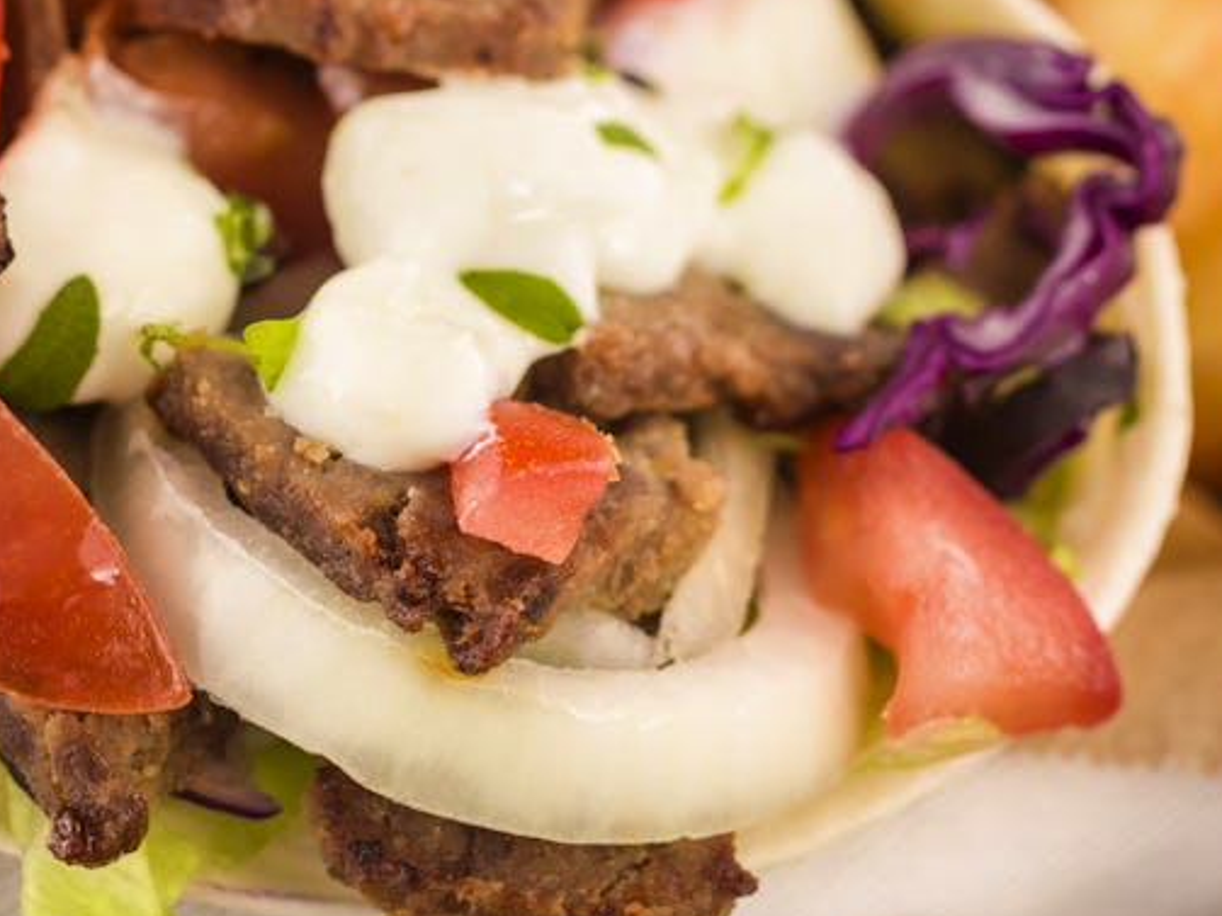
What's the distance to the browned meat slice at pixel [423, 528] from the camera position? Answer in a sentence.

In camera coordinates, the browned meat slice at pixel [423, 528] has a depth of 20.8 centimeters.

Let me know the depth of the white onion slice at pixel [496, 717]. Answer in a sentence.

Along the camera's viewing axis, the white onion slice at pixel [496, 717] is 21.1 centimeters out.

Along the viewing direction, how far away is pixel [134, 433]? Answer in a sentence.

Looking through the camera, pixel [134, 433] is about 21.9 centimeters away.

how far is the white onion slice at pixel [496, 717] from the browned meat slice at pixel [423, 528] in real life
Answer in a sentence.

The Euclidean distance from the browned meat slice at pixel [423, 528] to the white onion slice at pixel [496, 717] measures 1.2 centimeters.

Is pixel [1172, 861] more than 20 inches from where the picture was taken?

No.

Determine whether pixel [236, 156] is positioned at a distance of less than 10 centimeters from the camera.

No.

